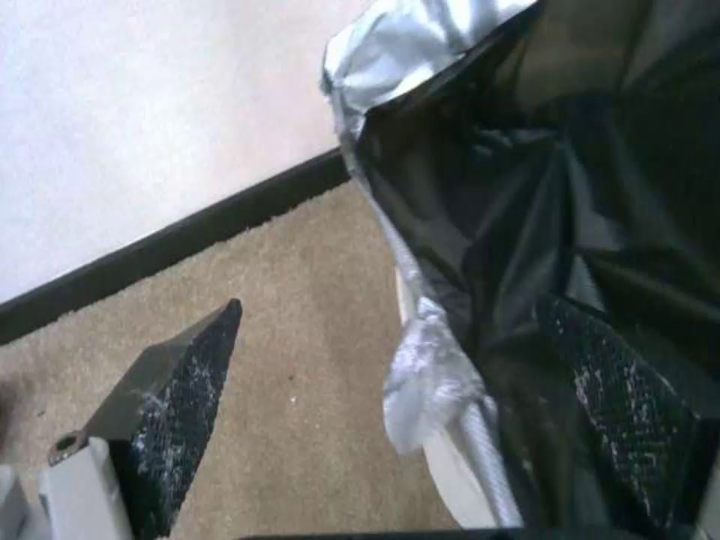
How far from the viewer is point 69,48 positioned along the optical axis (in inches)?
13.80

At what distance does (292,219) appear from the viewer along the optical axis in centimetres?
56.5

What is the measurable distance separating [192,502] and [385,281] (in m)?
0.311

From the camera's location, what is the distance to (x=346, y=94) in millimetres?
203

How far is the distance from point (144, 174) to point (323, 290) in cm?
25.5

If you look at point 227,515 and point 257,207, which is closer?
point 227,515

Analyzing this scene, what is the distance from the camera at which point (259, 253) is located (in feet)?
1.793

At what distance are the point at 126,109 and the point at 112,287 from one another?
8.79 inches

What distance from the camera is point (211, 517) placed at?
408 millimetres

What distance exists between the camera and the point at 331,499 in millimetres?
405

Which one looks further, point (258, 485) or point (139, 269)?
point (139, 269)

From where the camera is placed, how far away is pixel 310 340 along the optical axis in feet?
1.602

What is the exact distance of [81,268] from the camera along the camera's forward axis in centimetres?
50.0

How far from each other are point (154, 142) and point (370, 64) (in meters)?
0.353

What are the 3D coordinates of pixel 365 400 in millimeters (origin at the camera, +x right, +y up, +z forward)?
(7, -117, 450)

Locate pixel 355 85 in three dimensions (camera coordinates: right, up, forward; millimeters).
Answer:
(-2, 78, 202)

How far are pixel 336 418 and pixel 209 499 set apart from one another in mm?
159

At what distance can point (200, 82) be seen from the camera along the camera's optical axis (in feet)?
1.377

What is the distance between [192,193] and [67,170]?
136mm

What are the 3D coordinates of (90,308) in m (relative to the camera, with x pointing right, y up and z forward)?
(-0.395, -0.039, 0.531)
